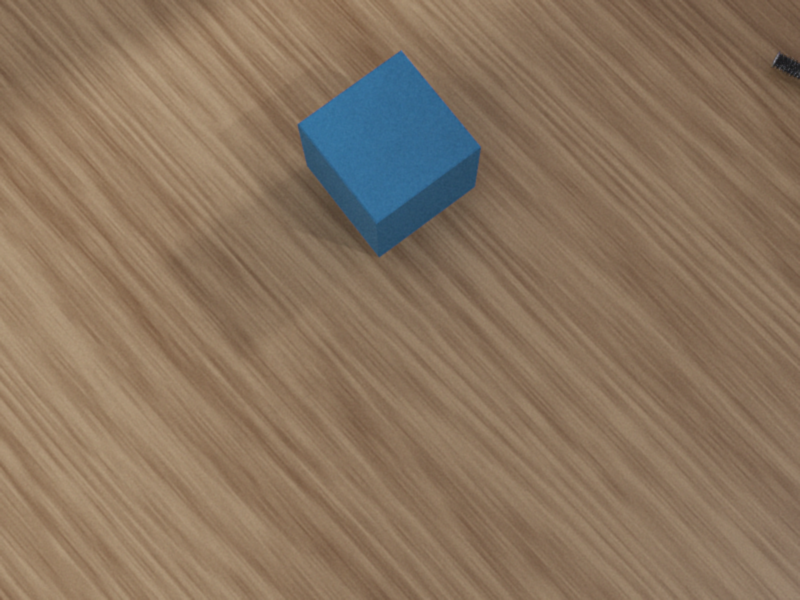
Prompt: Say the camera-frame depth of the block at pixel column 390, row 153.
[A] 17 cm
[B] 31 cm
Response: [B] 31 cm

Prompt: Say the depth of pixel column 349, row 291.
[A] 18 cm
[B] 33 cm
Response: [B] 33 cm

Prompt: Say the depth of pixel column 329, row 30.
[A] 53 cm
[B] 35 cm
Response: [B] 35 cm

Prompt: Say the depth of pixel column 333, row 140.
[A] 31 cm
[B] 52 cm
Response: [A] 31 cm

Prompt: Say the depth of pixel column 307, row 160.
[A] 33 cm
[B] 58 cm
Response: [A] 33 cm

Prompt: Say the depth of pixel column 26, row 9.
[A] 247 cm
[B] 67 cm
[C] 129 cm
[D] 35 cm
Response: [D] 35 cm

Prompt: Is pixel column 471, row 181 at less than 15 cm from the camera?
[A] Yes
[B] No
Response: [B] No

